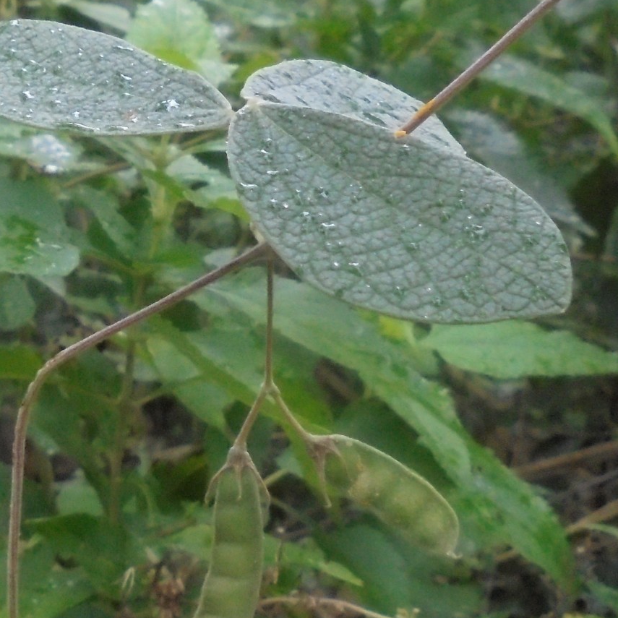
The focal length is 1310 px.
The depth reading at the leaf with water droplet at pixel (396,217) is 4.8 inches.
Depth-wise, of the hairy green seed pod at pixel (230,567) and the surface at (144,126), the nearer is the surface at (144,126).
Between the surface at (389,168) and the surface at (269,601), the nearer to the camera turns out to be the surface at (389,168).
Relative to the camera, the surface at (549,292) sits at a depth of 4.6 inches.
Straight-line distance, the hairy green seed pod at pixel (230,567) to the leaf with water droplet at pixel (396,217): 2.0 inches.
